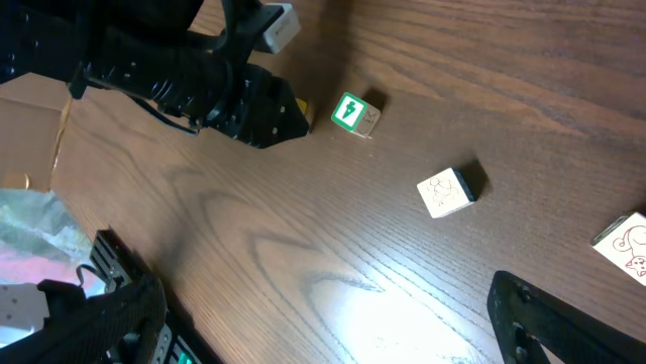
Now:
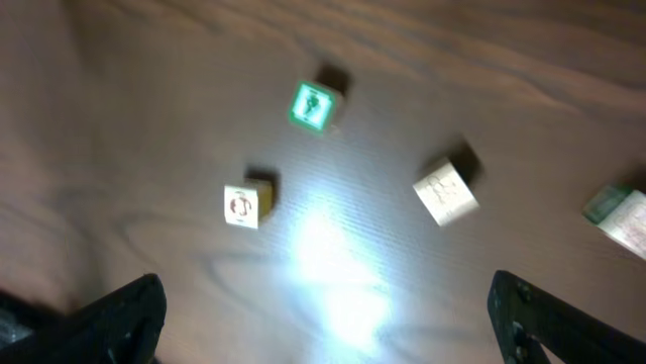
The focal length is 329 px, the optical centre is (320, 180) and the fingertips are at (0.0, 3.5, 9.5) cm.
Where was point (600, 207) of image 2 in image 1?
[603, 231]
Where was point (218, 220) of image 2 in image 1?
[269, 204]
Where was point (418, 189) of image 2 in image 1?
[420, 188]
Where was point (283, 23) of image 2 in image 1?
[348, 57]
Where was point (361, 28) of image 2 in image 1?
[402, 61]
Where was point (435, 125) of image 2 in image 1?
[450, 139]
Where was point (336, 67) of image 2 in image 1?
[379, 89]
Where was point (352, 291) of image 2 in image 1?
[355, 284]
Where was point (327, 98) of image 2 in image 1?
[362, 107]
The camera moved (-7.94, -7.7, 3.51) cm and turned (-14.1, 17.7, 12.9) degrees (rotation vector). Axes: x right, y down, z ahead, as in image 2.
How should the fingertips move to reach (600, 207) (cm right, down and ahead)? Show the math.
Match in image 1: (603, 231)
Lens distortion: small
Corrected for the turn = (603, 231) rotated by (14.1, -17.7, -12.9) degrees = (457, 104)
Shift in x = 457 - 600 = -143 px
Pixels from centre = 457 - 320 = 137 px
Depth = (focal length · move right - pixels from centre · move ahead) / shift = (329 · (-7.94) - 137 · 3.51) / (-143) = (-2612.26 - 480.87) / (-143) = -3093.13 / (-143) = 21.6 cm
Right of the camera ≈ 18.7 cm
Down from the camera ≈ 1.8 cm
Offset = (right, down, depth) - fingertips = (18.7, 1.8, 21.6) - (0.0, 3.5, 9.5) = (18.7, -1.7, 12.1) cm
Is that point where the fingertips would close? no
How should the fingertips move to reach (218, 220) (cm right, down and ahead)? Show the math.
Match in image 1: (269, 204)
Lens distortion: small
Corrected for the turn = (269, 204) rotated by (14.1, -17.7, -12.9) degrees = (153, 145)
Shift in y = 145 - 220 = -75 px
Pixels from centre = 145 - 180 = -35 px
Depth = (focal length · move down - pixels from centre · move ahead) / shift = (329 · (-7.7) - (-35) · 3.51) / (-75) = (-2533.3 - (-122.85)) / (-75) = -2410.45 / (-75) = 32.1 cm
Right of the camera = (x - centre x) · depth / focal length = (218 - 320) · 32.1 / 329 = -10.0 cm
Down from the camera = (y - centre y) · depth / focal length = (220 - 180) · 32.1 / 329 = 3.9 cm
Offset = (right, down, depth) - fingertips = (-10.0, 3.9, 32.1) - (0.0, 3.5, 9.5) = (-10.0, 0.4, 22.6) cm
Is that point where the fingertips would close? no
